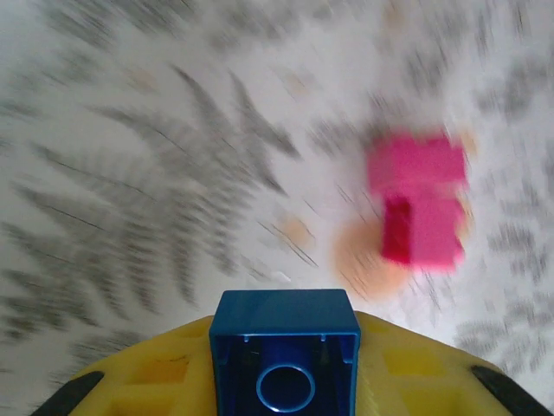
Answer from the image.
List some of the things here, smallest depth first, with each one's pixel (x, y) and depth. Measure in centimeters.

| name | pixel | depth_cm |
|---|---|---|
| pink toy brick | [404, 165] | 13.5 |
| pink toy brick | [420, 231] | 13.5 |

